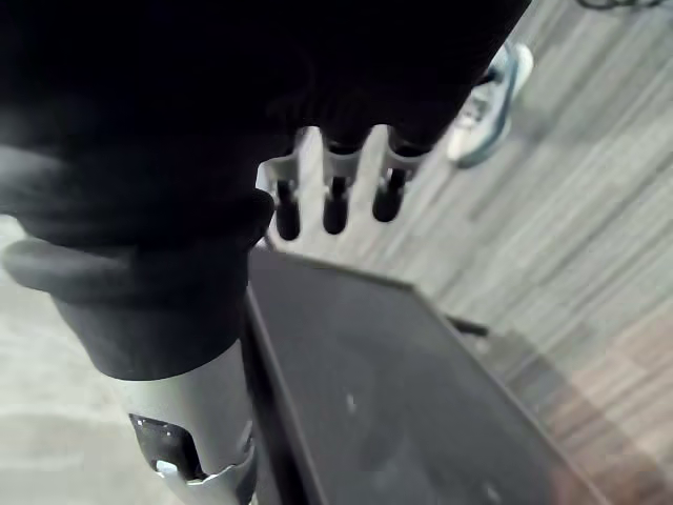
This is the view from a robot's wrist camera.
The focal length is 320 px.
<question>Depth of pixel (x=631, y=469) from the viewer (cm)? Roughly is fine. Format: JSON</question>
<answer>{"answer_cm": 43}</answer>
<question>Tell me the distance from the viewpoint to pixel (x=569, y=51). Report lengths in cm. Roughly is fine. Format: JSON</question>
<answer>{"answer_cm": 52}</answer>
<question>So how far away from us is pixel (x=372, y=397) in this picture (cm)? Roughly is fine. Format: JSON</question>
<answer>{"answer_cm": 28}</answer>
